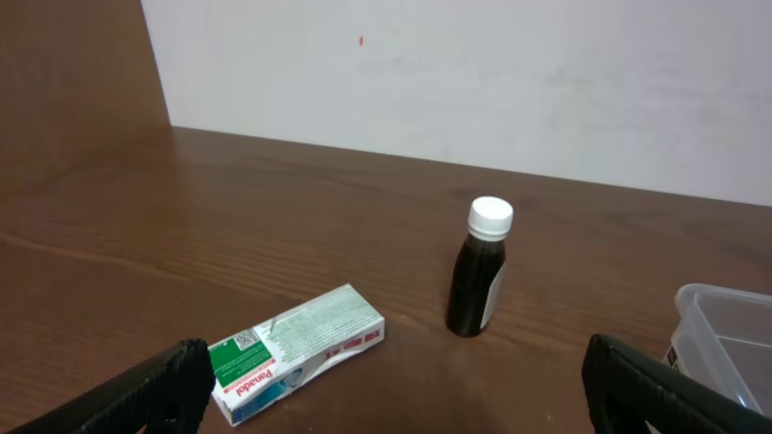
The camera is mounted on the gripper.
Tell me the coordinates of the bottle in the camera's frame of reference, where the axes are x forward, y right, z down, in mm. (286, 69, 39)
